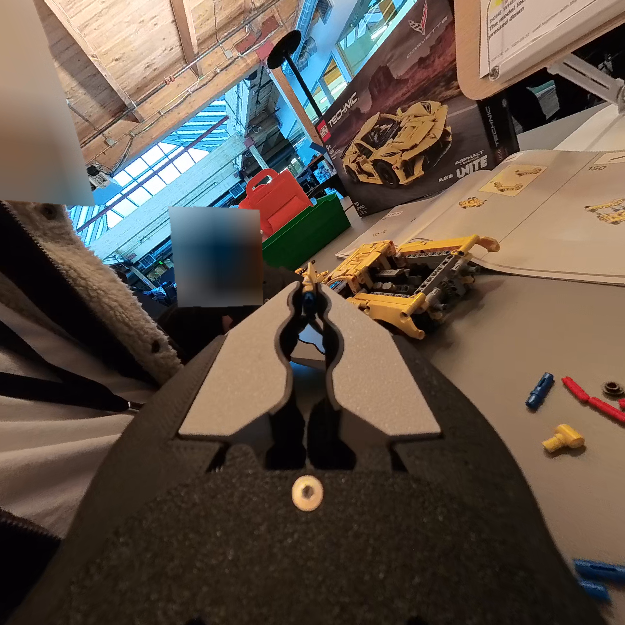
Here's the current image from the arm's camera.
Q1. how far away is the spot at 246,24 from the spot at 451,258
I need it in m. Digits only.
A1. 5.764

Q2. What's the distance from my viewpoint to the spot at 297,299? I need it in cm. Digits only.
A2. 12.2

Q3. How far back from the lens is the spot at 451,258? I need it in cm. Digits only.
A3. 23.6

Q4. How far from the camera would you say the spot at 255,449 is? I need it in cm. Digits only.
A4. 6.9

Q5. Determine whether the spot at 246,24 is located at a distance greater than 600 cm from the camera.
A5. no

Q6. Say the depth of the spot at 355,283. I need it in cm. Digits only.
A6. 28.7

